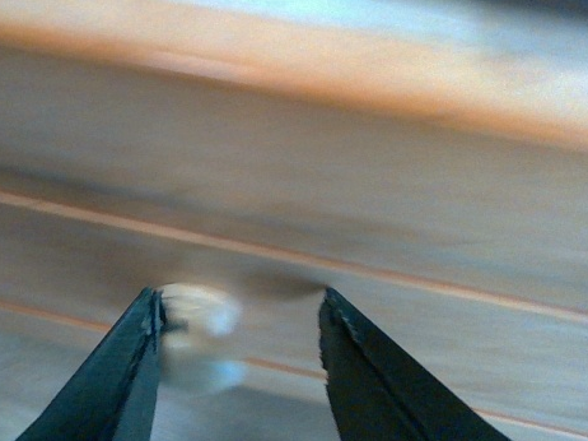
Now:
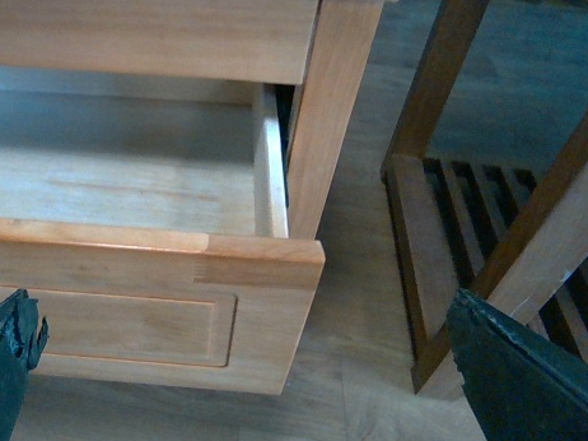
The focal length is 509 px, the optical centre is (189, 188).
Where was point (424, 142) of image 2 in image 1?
out of view
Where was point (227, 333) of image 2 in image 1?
out of view
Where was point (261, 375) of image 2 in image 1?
out of view
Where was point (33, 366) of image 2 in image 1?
on the gripper
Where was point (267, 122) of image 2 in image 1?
out of view
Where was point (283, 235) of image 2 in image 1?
out of view
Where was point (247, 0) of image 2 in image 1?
out of view
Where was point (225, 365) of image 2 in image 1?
out of view
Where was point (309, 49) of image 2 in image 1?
out of view
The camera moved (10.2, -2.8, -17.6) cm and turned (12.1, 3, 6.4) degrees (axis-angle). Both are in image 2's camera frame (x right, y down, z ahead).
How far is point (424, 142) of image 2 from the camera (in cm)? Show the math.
Same point in image 1: out of view, so can't triangulate
Depth ≈ 81.9 cm
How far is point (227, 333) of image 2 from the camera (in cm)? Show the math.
Same point in image 1: out of view, so can't triangulate
Depth ≈ 29.0 cm
